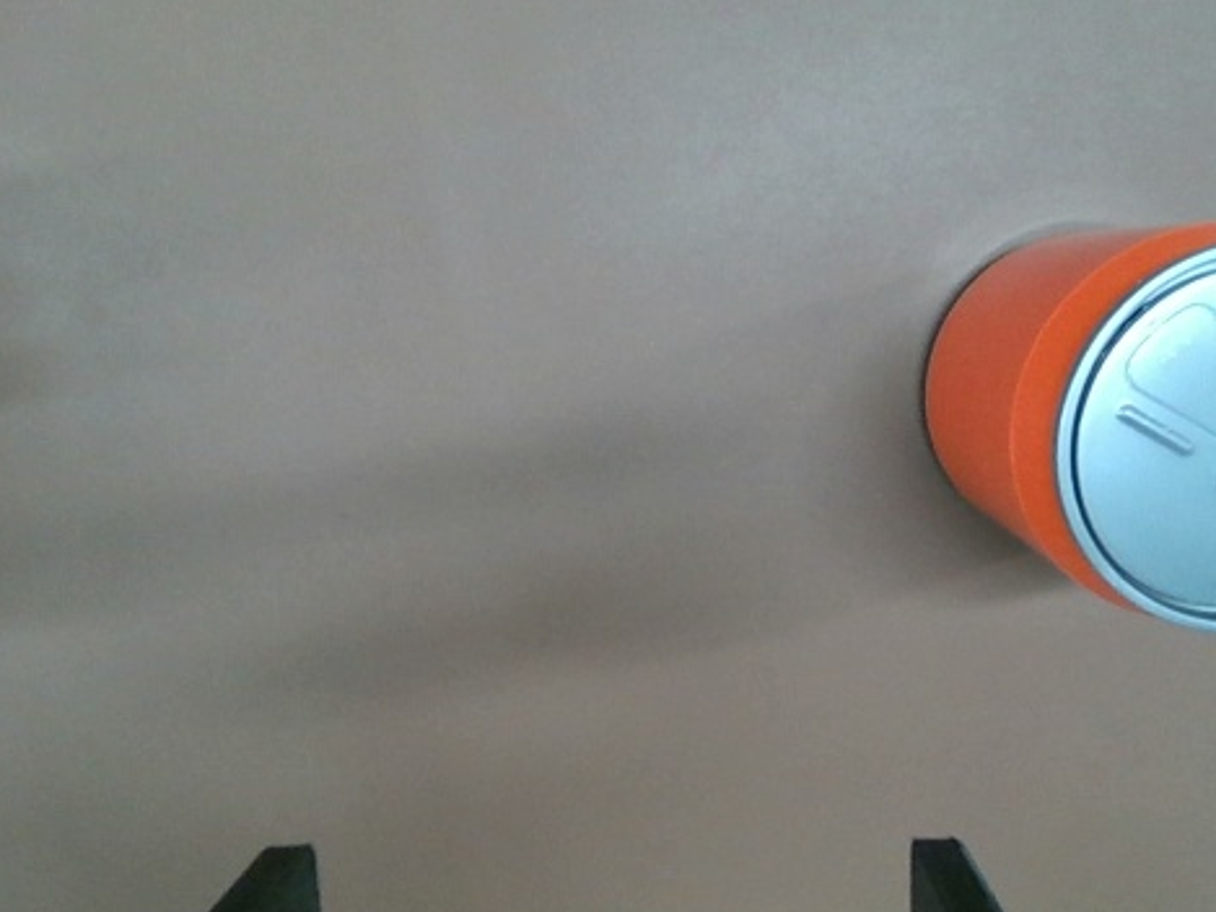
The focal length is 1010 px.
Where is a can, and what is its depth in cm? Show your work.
Pixel: (1204, 410)
Endpoints: (1192, 226), (1192, 625)
Apparent size = 625 - 226 = 399 px
Actual size ≈ 16.7 cm
Distance from the camera = focal length · actual size / apparent size = 1010 · 16.7 / 399 = 42.3 cm
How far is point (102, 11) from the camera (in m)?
0.56
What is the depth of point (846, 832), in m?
0.67
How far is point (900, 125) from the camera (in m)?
0.57
